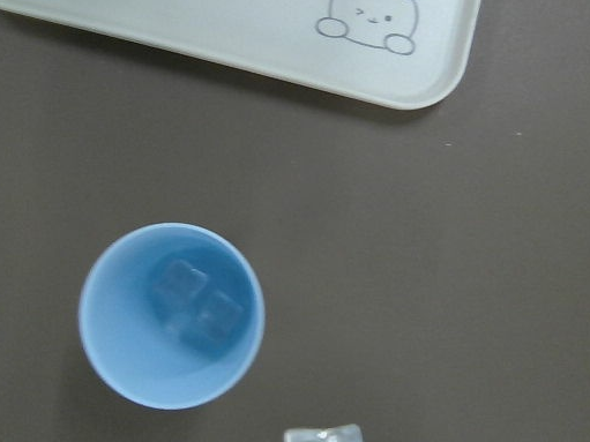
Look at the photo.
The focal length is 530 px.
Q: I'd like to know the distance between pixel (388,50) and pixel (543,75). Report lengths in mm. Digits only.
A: 93
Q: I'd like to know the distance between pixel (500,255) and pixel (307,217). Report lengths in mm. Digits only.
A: 113
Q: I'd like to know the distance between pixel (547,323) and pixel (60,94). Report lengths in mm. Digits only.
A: 314
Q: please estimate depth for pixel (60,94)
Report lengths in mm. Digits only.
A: 314
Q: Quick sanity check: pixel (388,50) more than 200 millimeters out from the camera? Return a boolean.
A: true
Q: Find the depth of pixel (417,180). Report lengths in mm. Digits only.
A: 313
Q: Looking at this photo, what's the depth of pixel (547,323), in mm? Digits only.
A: 308
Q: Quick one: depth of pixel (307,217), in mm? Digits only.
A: 310
